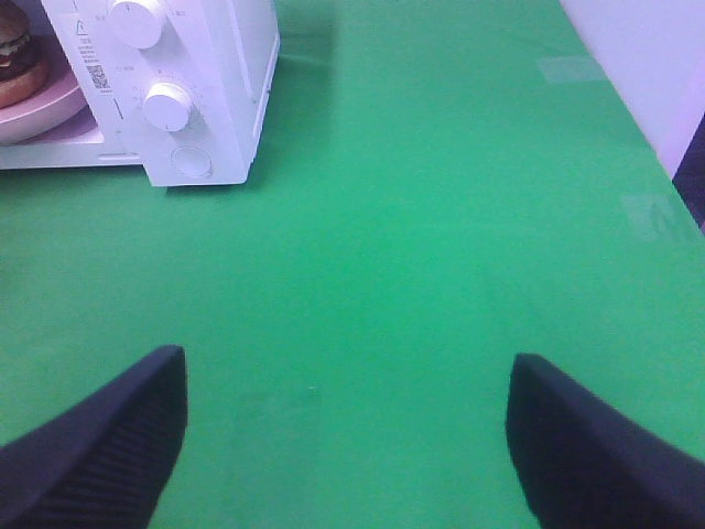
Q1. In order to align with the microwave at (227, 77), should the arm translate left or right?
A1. left

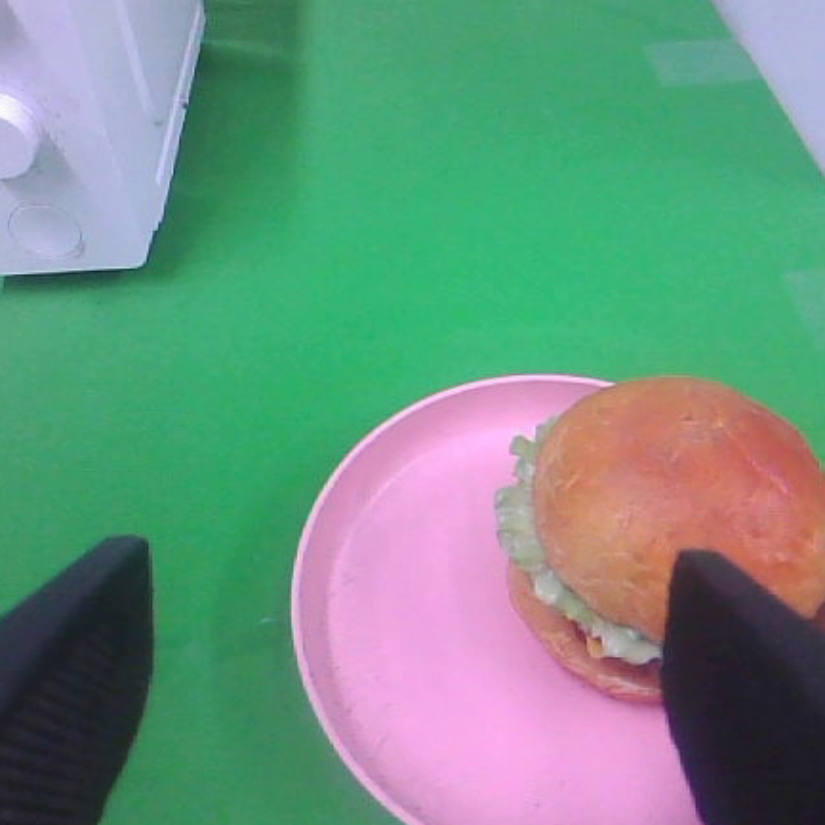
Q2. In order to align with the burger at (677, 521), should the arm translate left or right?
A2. right

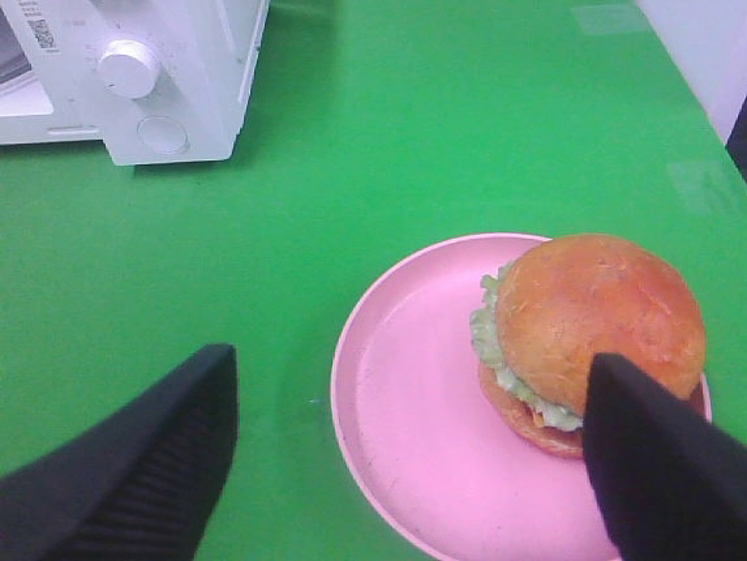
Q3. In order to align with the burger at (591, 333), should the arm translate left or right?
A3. right

